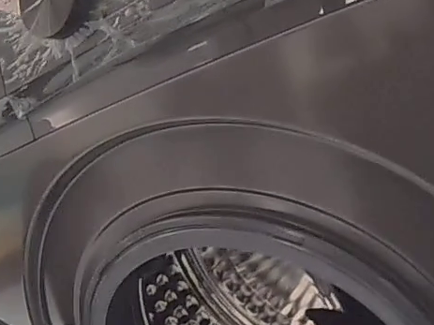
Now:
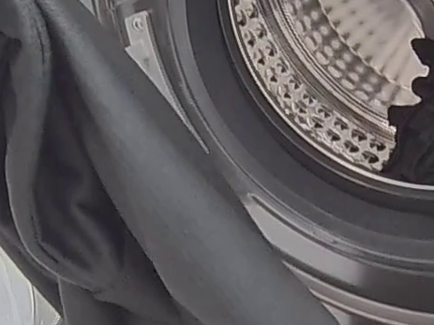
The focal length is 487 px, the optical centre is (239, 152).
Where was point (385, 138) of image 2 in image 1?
out of view
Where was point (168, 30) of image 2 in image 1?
out of view
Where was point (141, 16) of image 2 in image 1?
out of view
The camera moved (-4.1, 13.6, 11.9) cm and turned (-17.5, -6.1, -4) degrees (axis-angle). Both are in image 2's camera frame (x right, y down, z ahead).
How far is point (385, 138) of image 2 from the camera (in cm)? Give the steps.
Match in image 1: out of view, so can't triangulate
Estimated depth ≈ 61.6 cm
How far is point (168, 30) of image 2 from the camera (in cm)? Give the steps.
Match in image 1: out of view, so can't triangulate
Estimated depth ≈ 35.1 cm
